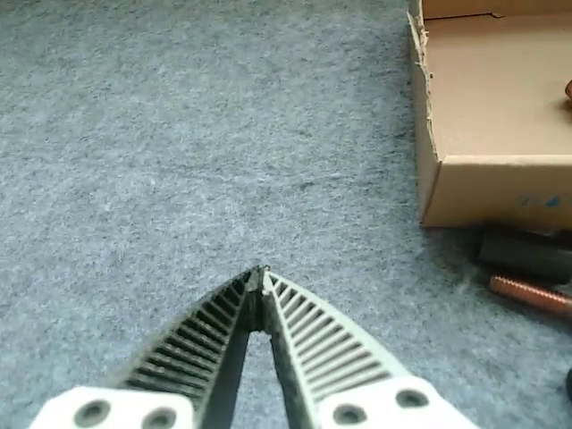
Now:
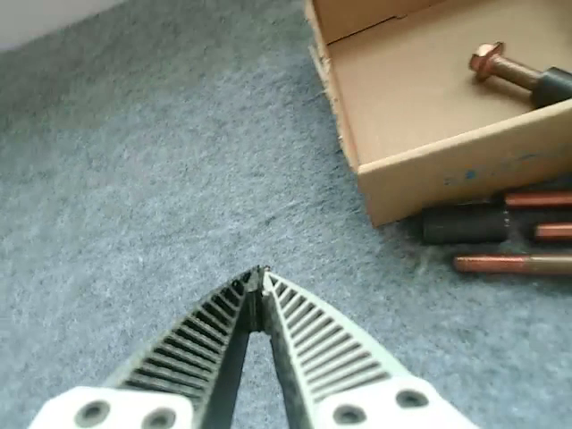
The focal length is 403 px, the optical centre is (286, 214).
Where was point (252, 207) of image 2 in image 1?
[290, 166]
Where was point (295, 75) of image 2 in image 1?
[368, 42]
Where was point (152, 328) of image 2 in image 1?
[147, 258]
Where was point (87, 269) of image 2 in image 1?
[89, 175]
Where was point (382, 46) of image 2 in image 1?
[475, 41]
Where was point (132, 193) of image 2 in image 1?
[159, 111]
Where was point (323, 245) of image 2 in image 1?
[360, 229]
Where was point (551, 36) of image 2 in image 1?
out of view
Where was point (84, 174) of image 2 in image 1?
[110, 76]
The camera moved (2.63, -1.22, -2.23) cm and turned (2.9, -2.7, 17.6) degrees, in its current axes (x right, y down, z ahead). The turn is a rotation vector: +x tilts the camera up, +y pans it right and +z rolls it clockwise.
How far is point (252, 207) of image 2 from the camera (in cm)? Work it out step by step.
Same point in image 1: (290, 166)
Lens distortion: small
Corrected for the turn = (290, 166) rotated by (-2.9, 2.7, -17.6) degrees = (297, 184)
Shift in x = 297 − 252 = 45 px
Pixels from centre = 297 − 286 = 11 px
Depth = (focal length × move right − pixels from centre × move ahead) / shift = (403 × 2.63 − 11 × (-2.23)) / 45 = (1059.89 − (-24.53)) / 45 = 1084.42 / 45 = 24.1 cm
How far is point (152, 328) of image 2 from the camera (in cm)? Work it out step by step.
Same point in image 1: (147, 258)
Lens distortion: small
Corrected for the turn = (147, 258) rotated by (-2.9, 2.7, -17.6) degrees = (189, 315)
Shift in x = 189 − 152 = 37 px
Pixels from centre = 189 − 286 = -97 px
Depth = (focal length × move right − pixels from centre × move ahead) / shift = (403 × 2.63 − (-97) × (-2.23)) / 37 = (1059.89 − 216.31) / 37 = 843.58 / 37 = 22.8 cm
